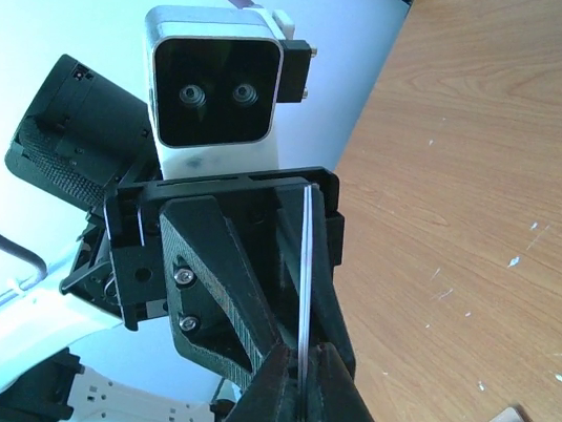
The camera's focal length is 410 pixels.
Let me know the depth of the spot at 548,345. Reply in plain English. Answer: The depth of the spot at 548,345 is 32.8 cm.
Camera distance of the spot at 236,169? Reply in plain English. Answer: The spot at 236,169 sits 17.5 cm from the camera.
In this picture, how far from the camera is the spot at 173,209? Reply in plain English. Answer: Measured from the camera, the spot at 173,209 is 14.6 cm away.
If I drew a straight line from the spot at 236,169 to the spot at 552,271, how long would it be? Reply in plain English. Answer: The direct distance between the spot at 236,169 and the spot at 552,271 works out to 31.7 cm.
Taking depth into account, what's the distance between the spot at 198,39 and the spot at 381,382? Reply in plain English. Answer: The real-world distance between the spot at 198,39 and the spot at 381,382 is approximately 46.4 cm.
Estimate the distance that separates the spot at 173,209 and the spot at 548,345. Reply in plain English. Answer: distance from the spot at 173,209 to the spot at 548,345 is roughly 33.8 cm
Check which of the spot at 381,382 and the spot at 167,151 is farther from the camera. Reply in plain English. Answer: Measured from the camera, the farther of the spot at 381,382 and the spot at 167,151 is the spot at 381,382.
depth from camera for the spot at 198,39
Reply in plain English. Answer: The spot at 198,39 is at a depth of 12.6 cm.
